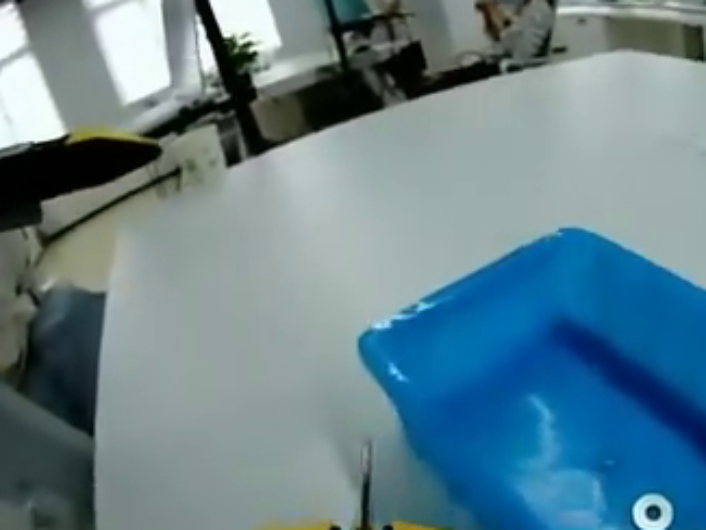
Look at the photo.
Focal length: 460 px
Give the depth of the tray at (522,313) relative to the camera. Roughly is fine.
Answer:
8 inches
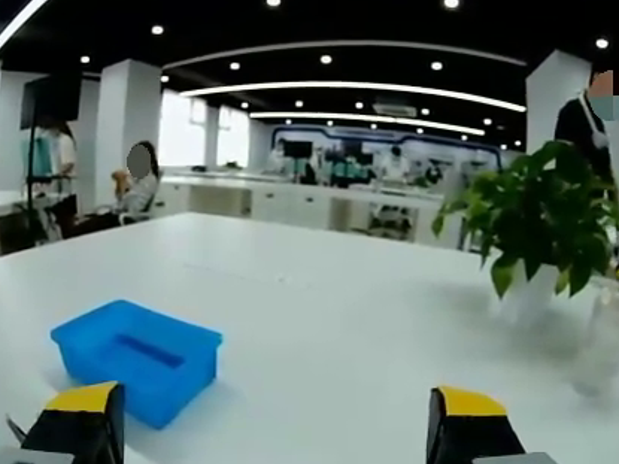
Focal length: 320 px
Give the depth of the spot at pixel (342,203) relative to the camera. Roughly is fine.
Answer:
133 inches
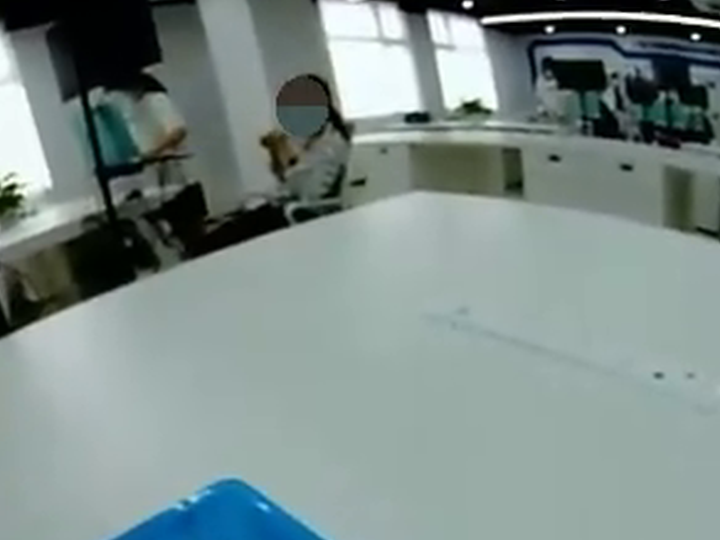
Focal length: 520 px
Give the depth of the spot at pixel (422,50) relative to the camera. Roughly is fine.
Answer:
246 inches
